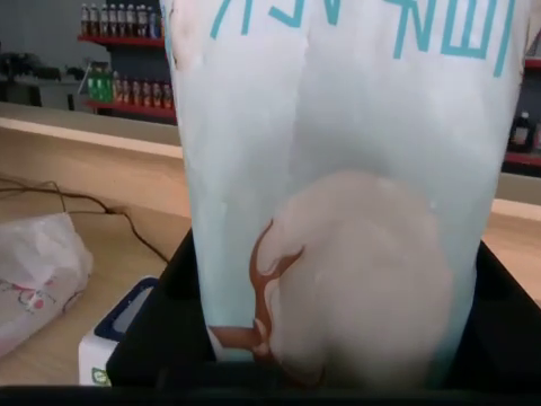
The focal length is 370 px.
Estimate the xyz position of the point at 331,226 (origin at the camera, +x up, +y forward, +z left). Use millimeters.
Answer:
(-4, 67, -11)

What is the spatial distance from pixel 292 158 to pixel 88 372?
313mm

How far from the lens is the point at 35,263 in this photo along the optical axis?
47.1 centimetres

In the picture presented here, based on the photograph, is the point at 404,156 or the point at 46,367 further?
the point at 46,367

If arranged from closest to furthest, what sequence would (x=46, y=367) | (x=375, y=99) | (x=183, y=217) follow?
1. (x=375, y=99)
2. (x=46, y=367)
3. (x=183, y=217)

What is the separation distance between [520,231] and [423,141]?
1.587ft

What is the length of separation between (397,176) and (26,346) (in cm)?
44.0

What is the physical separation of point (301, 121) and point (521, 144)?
6.136 ft

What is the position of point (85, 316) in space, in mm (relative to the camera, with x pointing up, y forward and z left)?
(-126, 425, 204)

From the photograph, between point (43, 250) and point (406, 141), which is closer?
point (406, 141)

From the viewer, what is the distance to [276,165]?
6.5 cm

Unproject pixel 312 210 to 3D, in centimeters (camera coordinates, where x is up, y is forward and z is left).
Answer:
(-0.1, 6.7, -0.8)

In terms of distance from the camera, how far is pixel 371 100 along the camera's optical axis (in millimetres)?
60

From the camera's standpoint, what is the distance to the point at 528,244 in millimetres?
446

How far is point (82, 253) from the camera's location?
1.613ft

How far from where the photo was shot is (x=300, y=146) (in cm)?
6.3

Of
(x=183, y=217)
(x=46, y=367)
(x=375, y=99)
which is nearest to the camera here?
(x=375, y=99)

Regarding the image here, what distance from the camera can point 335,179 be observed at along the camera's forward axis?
2.55 inches

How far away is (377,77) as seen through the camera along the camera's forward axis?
0.195 ft

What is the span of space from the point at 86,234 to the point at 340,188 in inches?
24.62

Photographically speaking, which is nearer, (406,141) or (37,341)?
(406,141)

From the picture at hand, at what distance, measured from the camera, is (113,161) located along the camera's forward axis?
2.455ft

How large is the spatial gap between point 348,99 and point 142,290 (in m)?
0.348
